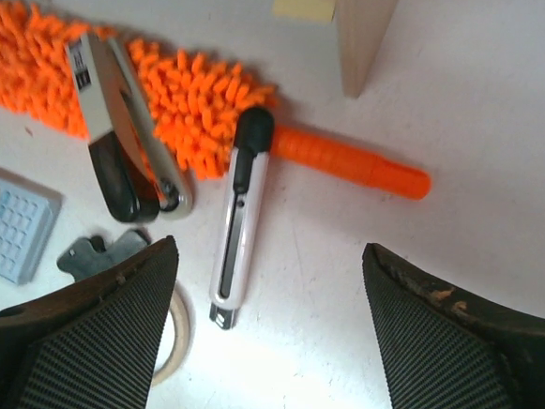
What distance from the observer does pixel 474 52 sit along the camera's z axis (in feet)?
0.895

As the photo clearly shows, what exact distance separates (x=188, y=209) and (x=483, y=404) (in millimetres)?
254

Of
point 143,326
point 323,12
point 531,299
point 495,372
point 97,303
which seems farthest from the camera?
point 323,12

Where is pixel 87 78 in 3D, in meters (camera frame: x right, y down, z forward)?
(-0.132, -0.090, 0.264)

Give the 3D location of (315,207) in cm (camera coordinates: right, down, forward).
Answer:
(3.3, 0.3, 28.4)

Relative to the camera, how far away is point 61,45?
31.1 cm

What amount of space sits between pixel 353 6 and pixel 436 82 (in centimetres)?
12.7

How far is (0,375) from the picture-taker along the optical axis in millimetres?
61

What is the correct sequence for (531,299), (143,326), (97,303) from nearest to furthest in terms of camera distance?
1. (97,303)
2. (143,326)
3. (531,299)

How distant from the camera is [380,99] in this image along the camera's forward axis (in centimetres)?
28.3

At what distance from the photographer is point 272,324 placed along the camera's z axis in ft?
0.918

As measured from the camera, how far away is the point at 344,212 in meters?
0.279

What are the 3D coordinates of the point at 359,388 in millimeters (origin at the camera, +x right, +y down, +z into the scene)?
(62, 131, 261)

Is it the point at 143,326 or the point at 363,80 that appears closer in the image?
the point at 143,326

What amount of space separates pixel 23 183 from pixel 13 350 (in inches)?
13.44

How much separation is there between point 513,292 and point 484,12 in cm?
20.4

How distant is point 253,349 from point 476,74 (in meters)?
0.263

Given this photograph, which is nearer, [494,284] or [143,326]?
[143,326]

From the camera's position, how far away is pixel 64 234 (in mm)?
330

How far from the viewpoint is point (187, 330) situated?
28.8cm

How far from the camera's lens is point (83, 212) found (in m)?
0.328

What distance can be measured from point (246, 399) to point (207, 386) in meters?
0.032

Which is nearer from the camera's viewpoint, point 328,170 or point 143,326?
point 143,326
